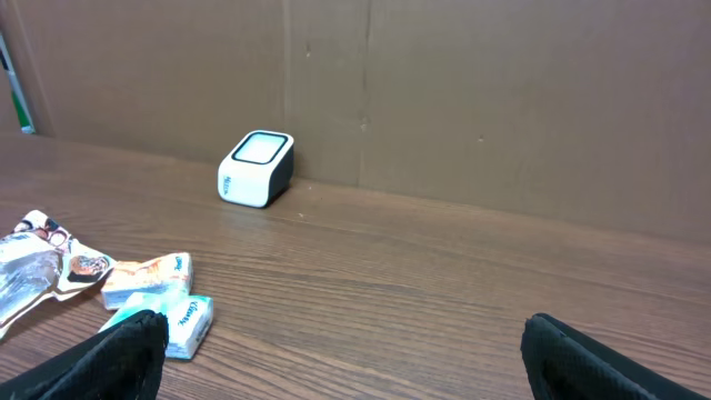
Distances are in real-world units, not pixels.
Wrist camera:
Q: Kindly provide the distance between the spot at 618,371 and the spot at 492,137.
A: They're about 0.535 m apart.
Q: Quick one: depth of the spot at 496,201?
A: It's roughly 0.593 m from the lens.
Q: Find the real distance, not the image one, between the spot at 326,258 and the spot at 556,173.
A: 0.377 m or so.
